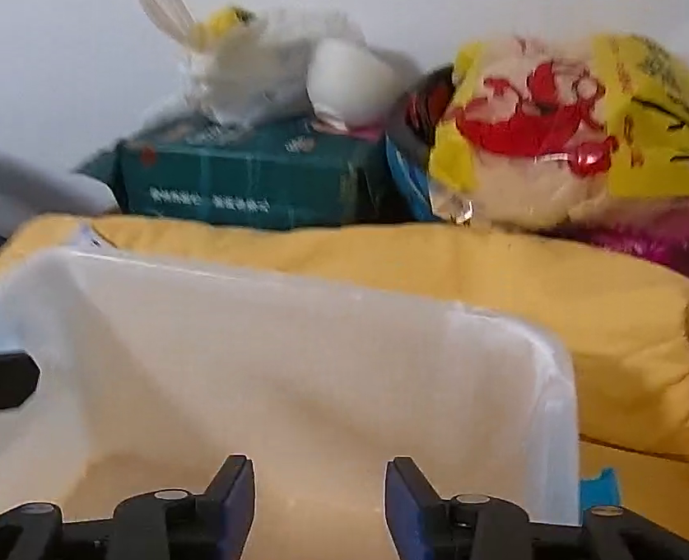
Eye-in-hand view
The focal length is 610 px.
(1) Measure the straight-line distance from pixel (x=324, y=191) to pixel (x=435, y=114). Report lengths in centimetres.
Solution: Pixel (x=324, y=191) and pixel (x=435, y=114) sit about 12.5 cm from each other.
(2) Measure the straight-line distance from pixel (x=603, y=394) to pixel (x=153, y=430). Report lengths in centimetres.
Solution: Pixel (x=603, y=394) and pixel (x=153, y=430) sit about 27.0 cm from each other.
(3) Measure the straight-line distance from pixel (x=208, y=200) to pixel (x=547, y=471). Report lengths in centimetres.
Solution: Pixel (x=208, y=200) and pixel (x=547, y=471) sit about 46.6 cm from each other.
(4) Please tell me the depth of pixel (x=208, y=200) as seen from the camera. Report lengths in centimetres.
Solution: Pixel (x=208, y=200) sits 58.4 cm from the camera.
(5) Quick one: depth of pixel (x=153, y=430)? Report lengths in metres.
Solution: Pixel (x=153, y=430) sits 0.339 m from the camera.
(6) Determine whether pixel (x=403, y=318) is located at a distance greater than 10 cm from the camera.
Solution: yes
